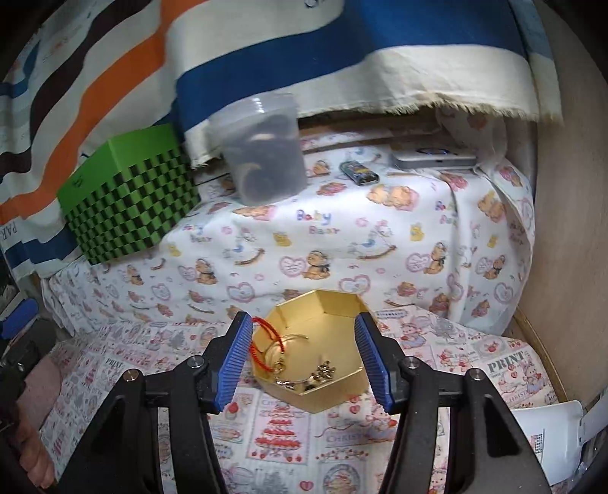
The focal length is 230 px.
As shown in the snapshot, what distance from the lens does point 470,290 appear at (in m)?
0.24

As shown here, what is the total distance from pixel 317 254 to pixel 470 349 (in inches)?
7.94

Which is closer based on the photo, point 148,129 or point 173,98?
point 148,129

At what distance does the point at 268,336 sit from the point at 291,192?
0.15 meters

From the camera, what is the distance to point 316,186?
0.24 m

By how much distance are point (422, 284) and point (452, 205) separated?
3.73 inches

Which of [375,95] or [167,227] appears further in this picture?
[167,227]

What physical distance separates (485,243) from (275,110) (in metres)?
0.26

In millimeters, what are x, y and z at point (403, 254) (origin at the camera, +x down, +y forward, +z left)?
(-2, 216, -98)

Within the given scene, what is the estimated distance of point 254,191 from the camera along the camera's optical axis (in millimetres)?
222

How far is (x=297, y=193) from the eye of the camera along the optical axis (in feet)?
0.76

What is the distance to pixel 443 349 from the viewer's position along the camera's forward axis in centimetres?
20.0

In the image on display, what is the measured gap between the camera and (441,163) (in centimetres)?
20.2

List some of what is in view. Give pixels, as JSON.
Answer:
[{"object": "red cord", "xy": [262, 342]}]

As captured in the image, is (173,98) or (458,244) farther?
(173,98)

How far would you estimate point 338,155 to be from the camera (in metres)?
0.28

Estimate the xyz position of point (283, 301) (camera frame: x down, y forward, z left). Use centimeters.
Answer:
(5.4, 27.2, 2.4)

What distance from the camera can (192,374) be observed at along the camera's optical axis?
0.07 m
